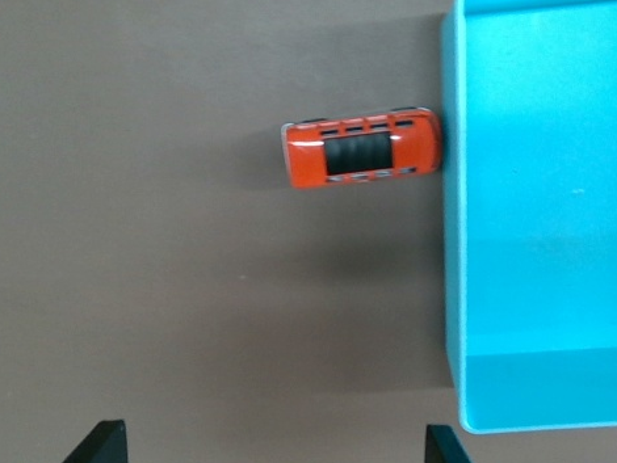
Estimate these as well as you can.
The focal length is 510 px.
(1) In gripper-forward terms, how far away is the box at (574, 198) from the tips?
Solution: 27.4 cm
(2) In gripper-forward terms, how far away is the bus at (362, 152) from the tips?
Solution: 21.3 cm
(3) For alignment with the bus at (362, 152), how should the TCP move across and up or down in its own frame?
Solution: right: 4.7 cm / up: 10.7 cm
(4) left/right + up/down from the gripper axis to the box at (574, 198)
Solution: right: 23.4 cm / up: 7.4 cm
